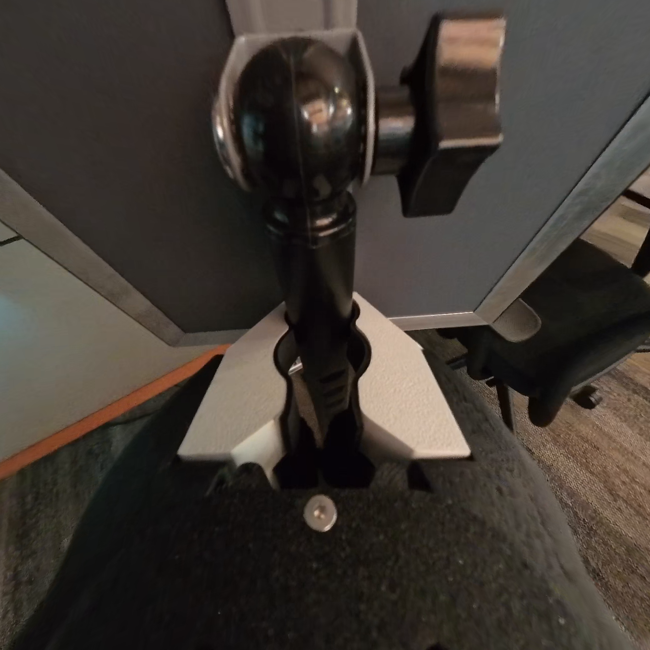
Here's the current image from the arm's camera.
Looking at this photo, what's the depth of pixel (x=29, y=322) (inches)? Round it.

19 inches.

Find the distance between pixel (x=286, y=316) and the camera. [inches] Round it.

4 inches.

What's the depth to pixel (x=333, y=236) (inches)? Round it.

3 inches.

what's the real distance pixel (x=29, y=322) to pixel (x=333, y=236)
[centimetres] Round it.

67 centimetres.

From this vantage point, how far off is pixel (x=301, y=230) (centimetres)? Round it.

7 centimetres.

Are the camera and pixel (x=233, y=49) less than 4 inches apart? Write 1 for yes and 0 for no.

1

